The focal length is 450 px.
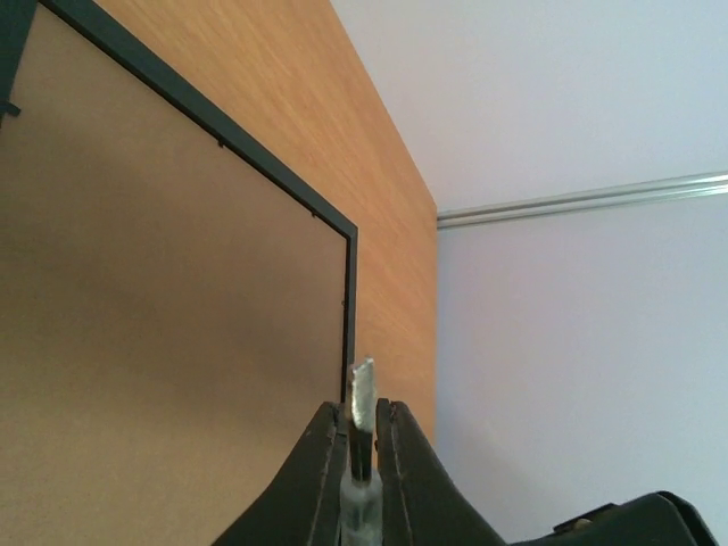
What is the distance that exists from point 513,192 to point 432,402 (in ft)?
1.38

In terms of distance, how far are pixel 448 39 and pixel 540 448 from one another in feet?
2.06

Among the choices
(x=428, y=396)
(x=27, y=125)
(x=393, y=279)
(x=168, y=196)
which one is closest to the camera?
(x=27, y=125)

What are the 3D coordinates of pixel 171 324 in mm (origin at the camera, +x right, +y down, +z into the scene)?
(-103, 30, 241)

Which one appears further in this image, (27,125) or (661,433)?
(661,433)

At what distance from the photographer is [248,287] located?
0.30m

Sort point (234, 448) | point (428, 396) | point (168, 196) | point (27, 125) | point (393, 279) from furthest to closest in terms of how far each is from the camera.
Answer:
point (428, 396), point (393, 279), point (234, 448), point (168, 196), point (27, 125)

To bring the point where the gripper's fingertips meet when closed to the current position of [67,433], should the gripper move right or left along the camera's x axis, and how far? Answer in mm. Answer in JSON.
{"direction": "left", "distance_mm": 125}

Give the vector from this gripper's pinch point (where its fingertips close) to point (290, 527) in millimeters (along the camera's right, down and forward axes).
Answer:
(-9, -4, -44)

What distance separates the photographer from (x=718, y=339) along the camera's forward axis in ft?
2.22

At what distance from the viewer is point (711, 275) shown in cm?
71.4

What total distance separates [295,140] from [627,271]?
25.41 inches

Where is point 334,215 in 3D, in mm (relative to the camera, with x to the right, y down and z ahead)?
(-24, -51, 424)

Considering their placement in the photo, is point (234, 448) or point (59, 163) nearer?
point (59, 163)

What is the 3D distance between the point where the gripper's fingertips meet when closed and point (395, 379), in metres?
0.52

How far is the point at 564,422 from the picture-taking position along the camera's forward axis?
0.71 meters

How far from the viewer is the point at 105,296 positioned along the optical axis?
20.7cm

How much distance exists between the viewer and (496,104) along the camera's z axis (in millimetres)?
654

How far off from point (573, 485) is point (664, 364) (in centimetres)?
23.6

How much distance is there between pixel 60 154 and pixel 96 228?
0.04m

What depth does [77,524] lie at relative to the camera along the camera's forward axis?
0.19 meters

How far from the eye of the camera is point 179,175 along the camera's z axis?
0.837ft

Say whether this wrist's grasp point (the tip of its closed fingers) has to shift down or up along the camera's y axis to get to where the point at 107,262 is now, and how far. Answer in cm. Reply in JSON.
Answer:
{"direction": "up", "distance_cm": 3.7}

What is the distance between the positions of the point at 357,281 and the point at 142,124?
0.32 meters

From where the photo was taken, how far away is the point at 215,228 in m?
0.28

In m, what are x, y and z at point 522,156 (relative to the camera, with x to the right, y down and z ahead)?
(0.277, -0.193, 0.756)

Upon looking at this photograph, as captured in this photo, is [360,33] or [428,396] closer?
[360,33]
